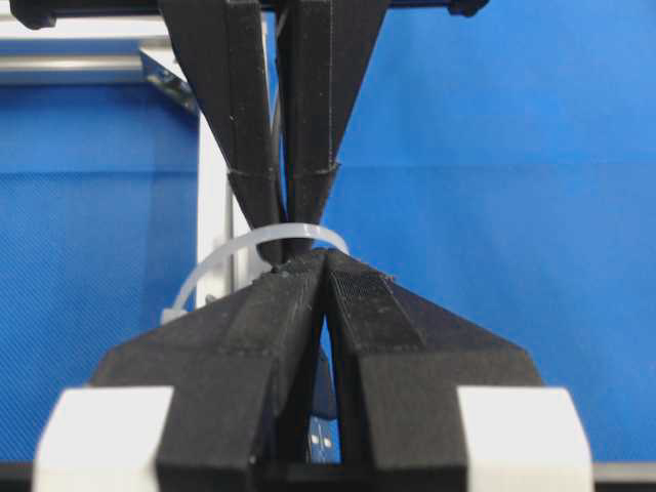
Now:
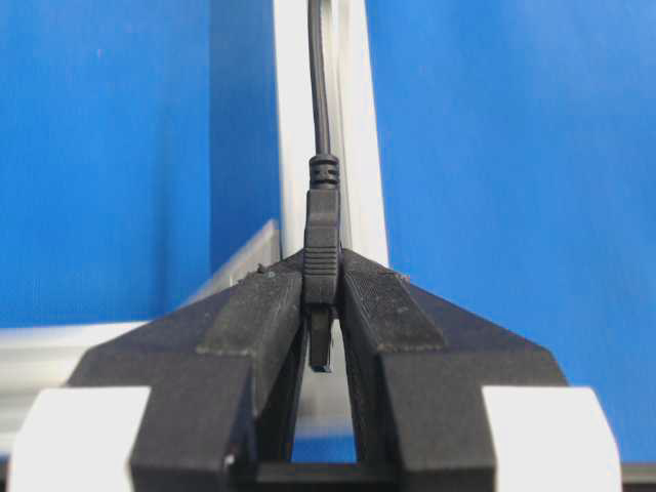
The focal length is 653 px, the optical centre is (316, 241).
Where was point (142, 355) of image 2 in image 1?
on the gripper
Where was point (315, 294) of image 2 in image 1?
moved
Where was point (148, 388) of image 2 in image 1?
on the gripper
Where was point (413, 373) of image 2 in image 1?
on the gripper
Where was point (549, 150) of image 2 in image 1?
out of view
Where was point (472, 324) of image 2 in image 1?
on the gripper
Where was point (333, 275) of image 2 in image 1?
moved
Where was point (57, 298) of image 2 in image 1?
out of view
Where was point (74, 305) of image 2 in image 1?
out of view
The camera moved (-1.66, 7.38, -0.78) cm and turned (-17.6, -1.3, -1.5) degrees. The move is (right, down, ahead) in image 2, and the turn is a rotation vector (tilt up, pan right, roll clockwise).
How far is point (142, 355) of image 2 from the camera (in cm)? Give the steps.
Match in image 1: it moves with the camera, so can't triangulate
Depth ≈ 7.5 cm
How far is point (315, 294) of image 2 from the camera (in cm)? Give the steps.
Match in image 1: it moved, so can't triangulate
Depth ≈ 12.9 cm
